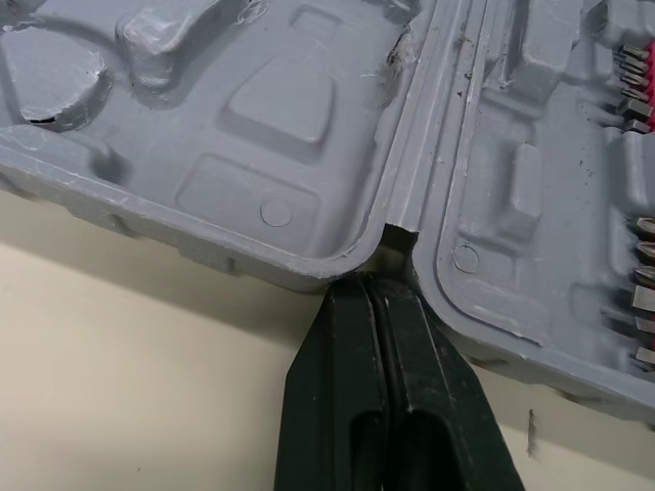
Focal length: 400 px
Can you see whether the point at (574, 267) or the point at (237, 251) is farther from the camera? point at (574, 267)
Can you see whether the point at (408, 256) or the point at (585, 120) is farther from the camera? point at (585, 120)
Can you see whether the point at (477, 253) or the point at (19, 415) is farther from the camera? point at (477, 253)
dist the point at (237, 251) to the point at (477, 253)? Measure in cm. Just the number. 6.3
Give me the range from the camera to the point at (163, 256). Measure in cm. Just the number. 9.2
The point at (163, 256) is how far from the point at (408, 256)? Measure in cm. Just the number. 5.6
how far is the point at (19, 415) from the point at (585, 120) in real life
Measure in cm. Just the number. 17.6
